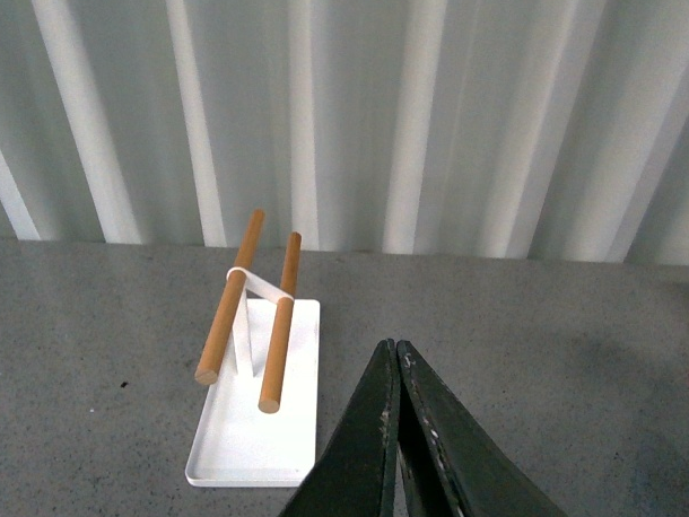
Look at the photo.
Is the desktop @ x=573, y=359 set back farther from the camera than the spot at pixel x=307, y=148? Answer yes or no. No.
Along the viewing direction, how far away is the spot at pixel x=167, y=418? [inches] 16.6 inches.
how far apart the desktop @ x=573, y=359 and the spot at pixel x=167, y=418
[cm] 44.4 centimeters.
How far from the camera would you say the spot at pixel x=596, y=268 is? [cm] 70.4 centimeters.
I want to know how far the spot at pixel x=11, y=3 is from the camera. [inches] 21.4 inches.
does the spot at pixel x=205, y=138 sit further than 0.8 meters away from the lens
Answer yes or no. No.
